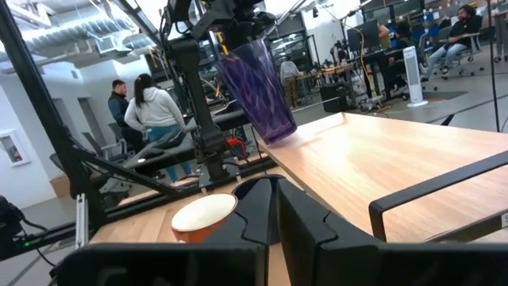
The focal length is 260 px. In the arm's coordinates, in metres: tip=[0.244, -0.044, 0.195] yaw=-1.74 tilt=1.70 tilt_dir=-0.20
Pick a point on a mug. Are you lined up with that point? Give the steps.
Mug: at (200, 218)
Spot straight below the gripper: below the image
Error right in the image ~ -0.110 m
Error up in the image ~ 0.205 m
Image right, in the arm's axes = (cos(yaw), sin(yaw)) = (cos(-1.74), sin(-1.74)) = (-0.168, -0.986)
Image up, in the arm's axes = (-sin(yaw), cos(yaw)) = (0.986, -0.168)
Move = error right * image right + error up * image up = -0.110 * (-0.168, -0.986) + 0.205 * (0.986, -0.168) = (0.221, 0.074) m
Goal = tip + move = (0.244, -0.044) + (0.221, 0.074) = (0.465, 0.030) m
Length of the move = sqrt(0.221**2 + 0.074**2) = 0.233 m
Lined up (within 0.02 m)? 0.233 >= 0.02, so no
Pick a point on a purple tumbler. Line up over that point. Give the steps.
Purple tumbler: at (251, 79)
Spot straight below the gripper: below the image
Error right in the image ~ 0.001 m
Error up in the image ~ 0.343 m
Image right, in the arm's axes = (cos(yaw), sin(yaw)) = (cos(-1.74), sin(-1.74)) = (-0.168, -0.986)
Image up, in the arm's axes = (-sin(yaw), cos(yaw)) = (0.986, -0.168)
Move = error right * image right + error up * image up = 0.001 * (-0.168, -0.986) + 0.343 * (0.986, -0.168) = (0.338, -0.059) m
Goal = tip + move = (0.244, -0.044) + (0.338, -0.059) = (0.582, -0.103) m
Length of the move = sqrt(0.338**2 + (-0.059)**2) = 0.343 m
Already lined up (within 0.02 m)? 0.343 >= 0.02, so no
